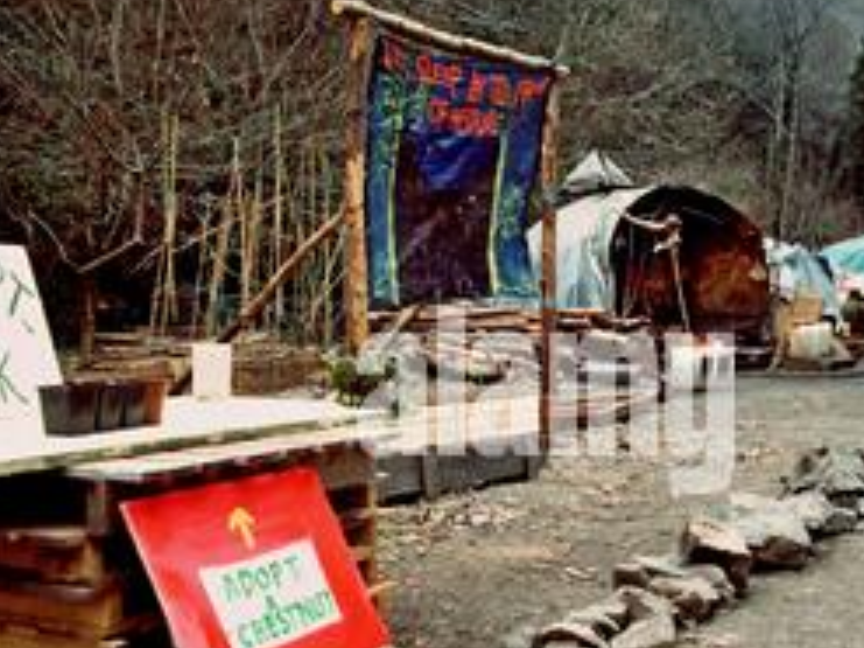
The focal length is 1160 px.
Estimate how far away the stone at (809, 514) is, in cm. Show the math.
Opposite edges: (788, 495), (826, 533)
Actual size ≈ 24.6 cm
Apparent size = √((826 - 788)² + (533 - 495)²) = 54 px
Distance = focal length · actual size / apparent size = 1160 · 24.6 / 54 = 528.4 cm
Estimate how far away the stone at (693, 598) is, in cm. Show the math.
Opposite edges: (648, 588), (724, 589)
Actual size ≈ 26.4 cm
Apparent size = √((724 - 648)² + (589 - 588)²) = 76 px
Distance = focal length · actual size / apparent size = 1160 · 26.4 / 76 = 402.9 cm
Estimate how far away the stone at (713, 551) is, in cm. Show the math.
Opposite edges: (683, 527), (752, 570)
Actual size ≈ 30.9 cm
Apparent size = √((752 - 683)² + (570 - 527)²) = 81 px
Distance = focal length · actual size / apparent size = 1160 · 30.9 / 81 = 442.5 cm
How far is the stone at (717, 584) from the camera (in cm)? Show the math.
Opposite edges: (695, 564), (733, 600)
Actual size ≈ 19.2 cm
Apparent size = √((733 - 695)² + (600 - 564)²) = 52 px
Distance = focal length · actual size / apparent size = 1160 · 19.2 / 52 = 428.3 cm
